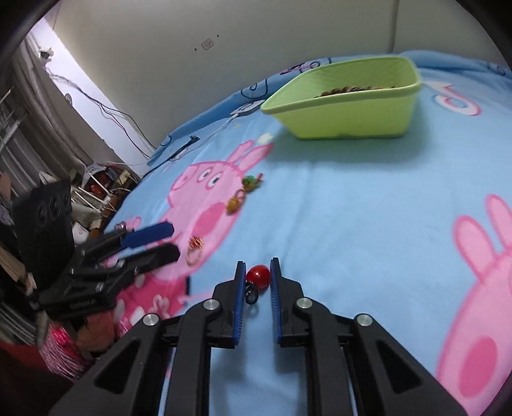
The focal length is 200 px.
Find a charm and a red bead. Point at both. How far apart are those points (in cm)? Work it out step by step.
Charm: pixel (196, 243), depth ≈ 19.4 cm
Red bead: pixel (258, 275), depth ≈ 12.1 cm
Gap across the image ≈ 6.4 cm
Depth gap = 19.4 − 12.1 = 7.3 cm
Total distance = √(gap across the image² + depth gap²) = √(6.4² + 7.3²) = 9.7 cm
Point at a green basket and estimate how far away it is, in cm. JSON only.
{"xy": [374, 113], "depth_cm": 12.2}
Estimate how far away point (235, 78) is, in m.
0.393
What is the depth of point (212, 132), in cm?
43.3
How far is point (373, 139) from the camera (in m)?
0.150
